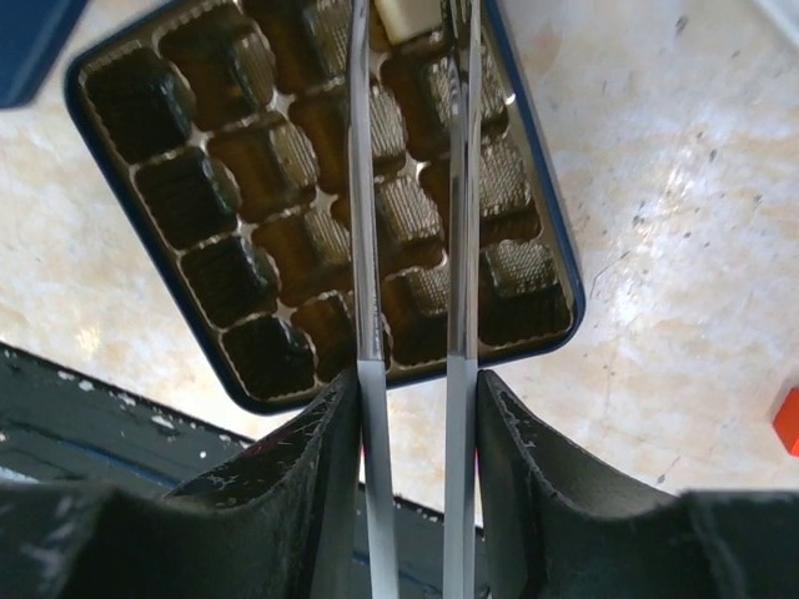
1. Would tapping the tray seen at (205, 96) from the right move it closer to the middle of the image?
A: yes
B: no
B: no
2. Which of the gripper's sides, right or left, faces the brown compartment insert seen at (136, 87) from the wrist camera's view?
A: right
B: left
B: left
